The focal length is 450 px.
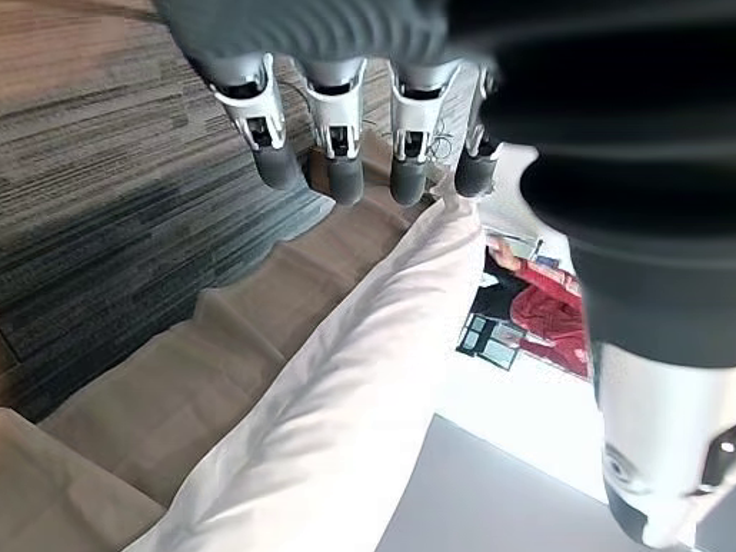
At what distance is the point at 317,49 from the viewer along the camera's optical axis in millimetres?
82

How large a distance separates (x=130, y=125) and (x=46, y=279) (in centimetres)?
27.9

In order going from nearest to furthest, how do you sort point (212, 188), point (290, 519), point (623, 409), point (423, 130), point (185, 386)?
point (623, 409)
point (423, 130)
point (290, 519)
point (185, 386)
point (212, 188)

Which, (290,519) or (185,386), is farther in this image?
(185,386)

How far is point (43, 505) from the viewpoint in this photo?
454mm

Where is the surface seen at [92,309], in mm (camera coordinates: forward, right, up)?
(841, -481, -61)

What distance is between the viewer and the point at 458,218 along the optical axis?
3.162ft

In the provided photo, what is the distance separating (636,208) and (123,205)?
0.888 metres

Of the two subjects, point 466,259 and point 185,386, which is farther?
point 466,259

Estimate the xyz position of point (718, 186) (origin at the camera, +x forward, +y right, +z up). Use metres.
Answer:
(0.061, 0.050, 0.013)

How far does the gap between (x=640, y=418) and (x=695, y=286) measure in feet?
0.154

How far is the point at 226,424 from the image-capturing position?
1.811ft

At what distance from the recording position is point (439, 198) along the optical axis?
3.480 feet

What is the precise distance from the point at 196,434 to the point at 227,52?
20.97 inches

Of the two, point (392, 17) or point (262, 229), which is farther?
point (262, 229)

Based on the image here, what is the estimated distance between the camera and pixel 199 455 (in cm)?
52.1

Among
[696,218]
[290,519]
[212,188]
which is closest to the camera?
[696,218]

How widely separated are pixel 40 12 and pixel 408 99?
714 mm

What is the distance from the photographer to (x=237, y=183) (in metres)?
1.043

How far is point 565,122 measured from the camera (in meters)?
0.066

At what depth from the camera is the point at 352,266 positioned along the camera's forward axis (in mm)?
815

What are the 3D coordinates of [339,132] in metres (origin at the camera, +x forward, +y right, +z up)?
(0.155, -0.009, 0.048)

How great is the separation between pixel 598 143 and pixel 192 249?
1.013 metres
